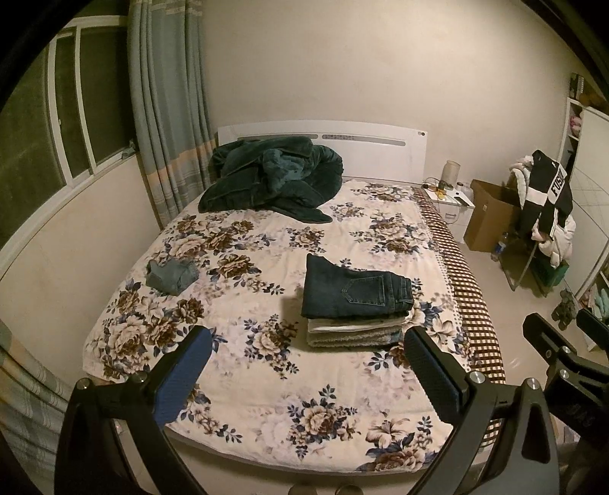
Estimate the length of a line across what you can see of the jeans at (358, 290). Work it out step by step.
Real size: about 32.2 cm
Endpoints: (304, 285), (411, 296)
Size in the image = sqrt((411 - 304)^2 + (296 - 285)^2) = 108 px
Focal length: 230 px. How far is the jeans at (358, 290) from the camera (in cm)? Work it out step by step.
Depth = focal length * real size / size in the image = 230 * 32.2 / 108 = 68.6 cm
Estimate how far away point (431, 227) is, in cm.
129.2
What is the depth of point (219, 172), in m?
1.858
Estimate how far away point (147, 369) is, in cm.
62.5
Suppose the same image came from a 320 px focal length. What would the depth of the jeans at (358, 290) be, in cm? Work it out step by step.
Depth = focal length * real size / size in the image = 320 * 32.2 / 108 = 95.4 cm
